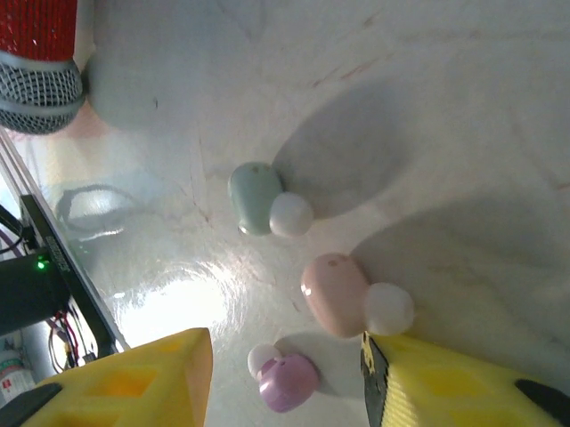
Camera's view: is leftward or rightward the way to push the pink earbud at pixel (288, 378) so it ends up touching the rough red cylinder at pixel (36, 27)?
Leftward.
Which horizontal direction in the image must a gripper holding the pink earbud at pixel (288, 378) go to deliver it to the rough red cylinder at pixel (36, 27), right or left?
Left.
